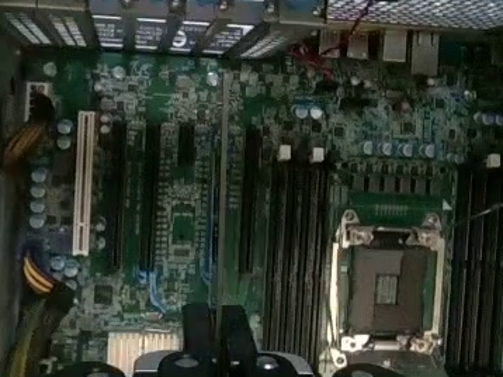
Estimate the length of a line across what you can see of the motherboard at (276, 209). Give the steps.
Real size: about 28.1 cm
Opposite edges: (21, 216), (456, 205)
Apparent size = sqrt((456 - 21)^2 + (216 - 205)^2) = 435 px
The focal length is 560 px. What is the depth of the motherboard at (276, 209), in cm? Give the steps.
Distance from the camera = focal length * real size / apparent size = 560 * 28.1 / 435 = 36.2 cm
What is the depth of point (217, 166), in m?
0.349
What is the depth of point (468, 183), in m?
0.361
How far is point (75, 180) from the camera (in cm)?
34.1
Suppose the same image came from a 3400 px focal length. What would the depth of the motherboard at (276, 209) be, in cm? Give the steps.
Distance from the camera = focal length * real size / apparent size = 3400 * 28.1 / 435 = 219.6 cm
